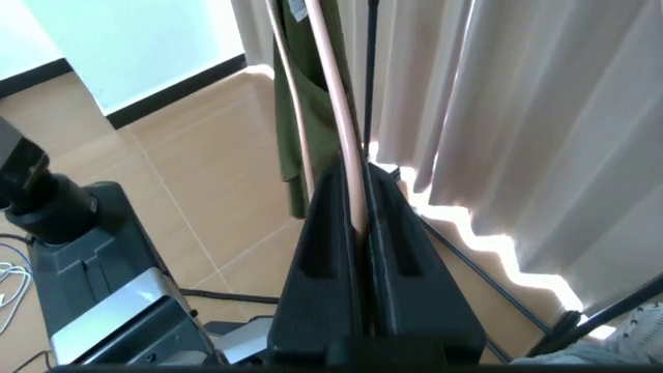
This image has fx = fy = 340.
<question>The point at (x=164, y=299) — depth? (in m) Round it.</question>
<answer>0.41</answer>
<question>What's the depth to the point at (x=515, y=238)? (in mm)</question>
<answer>1089</answer>
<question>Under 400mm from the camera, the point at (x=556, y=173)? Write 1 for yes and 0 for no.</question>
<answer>0</answer>
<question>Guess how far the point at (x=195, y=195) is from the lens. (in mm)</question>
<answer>1417</answer>
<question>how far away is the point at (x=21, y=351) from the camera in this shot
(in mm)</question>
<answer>1035</answer>
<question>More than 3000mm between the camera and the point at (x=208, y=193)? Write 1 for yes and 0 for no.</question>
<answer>0</answer>
